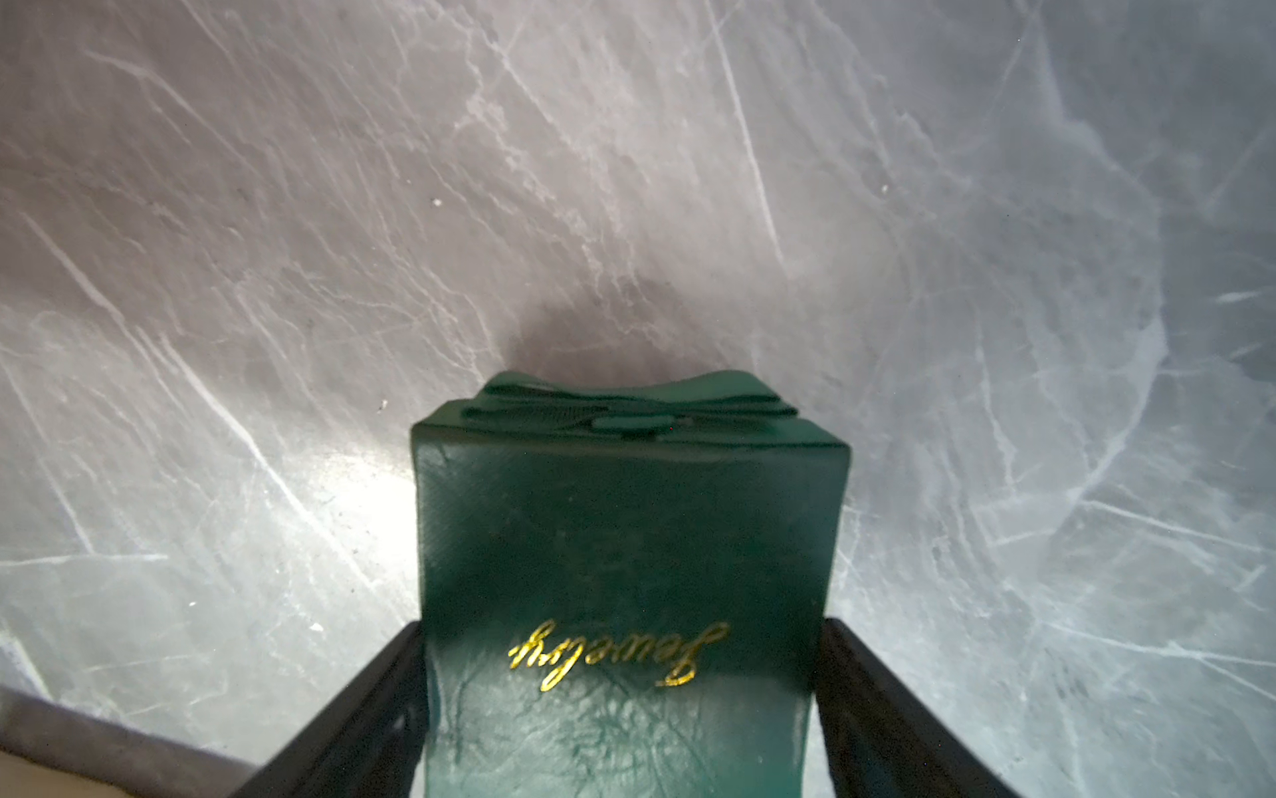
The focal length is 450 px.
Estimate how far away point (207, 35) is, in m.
0.106
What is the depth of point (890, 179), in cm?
11.6
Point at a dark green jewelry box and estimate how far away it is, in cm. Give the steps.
Position in the image: (631, 519)
Edges: (422, 584), (827, 584)
Size in pixels = 827 - 422 = 405 px
Real size ~ 8.1 cm
Distance = focal length * real size / size in pixels = 450 * 8.1 / 405 = 9.0 cm
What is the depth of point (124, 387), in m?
0.121
